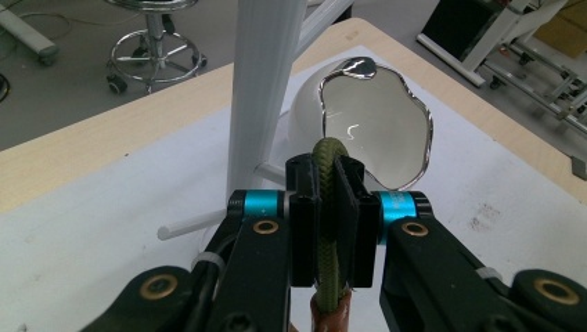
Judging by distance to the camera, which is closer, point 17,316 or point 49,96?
point 17,316

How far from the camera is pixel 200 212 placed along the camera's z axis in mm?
273

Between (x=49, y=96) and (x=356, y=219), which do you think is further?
(x=49, y=96)

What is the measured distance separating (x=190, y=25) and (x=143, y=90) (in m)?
0.53

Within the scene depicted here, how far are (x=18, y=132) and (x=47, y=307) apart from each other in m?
1.11

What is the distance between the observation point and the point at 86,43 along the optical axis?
4.322 feet

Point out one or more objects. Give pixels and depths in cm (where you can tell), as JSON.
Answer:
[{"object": "green cord", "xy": [326, 162]}, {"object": "post", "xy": [263, 83], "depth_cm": 10.5}]

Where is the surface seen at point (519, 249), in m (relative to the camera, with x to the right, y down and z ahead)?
(0.246, 0.091, 0.324)

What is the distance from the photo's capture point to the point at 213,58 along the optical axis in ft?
4.66

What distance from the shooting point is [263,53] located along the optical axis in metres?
0.10

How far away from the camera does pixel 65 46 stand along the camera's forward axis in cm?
127.9

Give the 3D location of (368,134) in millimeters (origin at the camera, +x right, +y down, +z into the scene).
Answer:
(78, -32, 311)

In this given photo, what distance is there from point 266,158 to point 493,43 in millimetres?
1928

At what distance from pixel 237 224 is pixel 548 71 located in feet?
8.78

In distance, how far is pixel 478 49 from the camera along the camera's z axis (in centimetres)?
167.0

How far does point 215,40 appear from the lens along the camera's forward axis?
59.30 inches

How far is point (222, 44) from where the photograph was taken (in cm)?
149.7

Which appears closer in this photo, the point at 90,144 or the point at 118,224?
the point at 118,224
